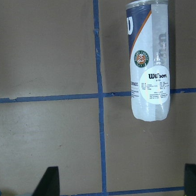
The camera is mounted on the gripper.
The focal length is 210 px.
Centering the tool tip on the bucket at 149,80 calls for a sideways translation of 6.6 centimeters right.
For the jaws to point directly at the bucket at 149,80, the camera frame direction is up.
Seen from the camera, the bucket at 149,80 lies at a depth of 36.5 centimeters.
